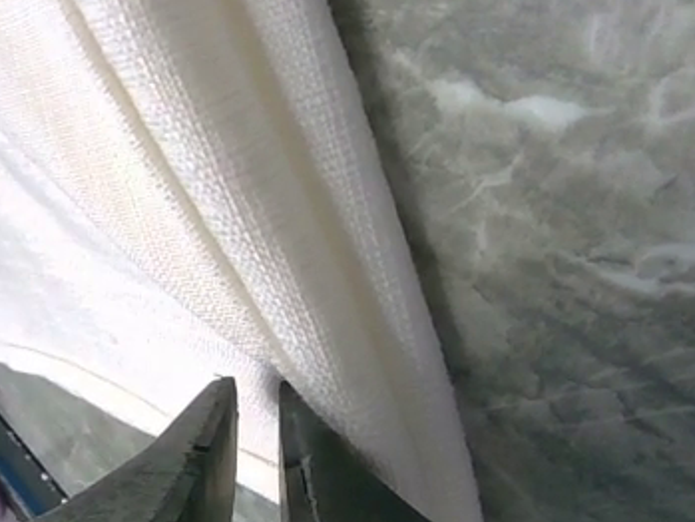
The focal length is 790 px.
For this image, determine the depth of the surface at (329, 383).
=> About 0.117 meters.
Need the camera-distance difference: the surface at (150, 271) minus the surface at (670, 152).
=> Around 0.068 meters deeper.
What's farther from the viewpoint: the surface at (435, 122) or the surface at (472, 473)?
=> the surface at (472, 473)
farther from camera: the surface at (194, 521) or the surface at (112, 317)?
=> The surface at (112, 317) is the farther one.
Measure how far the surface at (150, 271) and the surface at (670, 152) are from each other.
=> I get 0.097 meters.
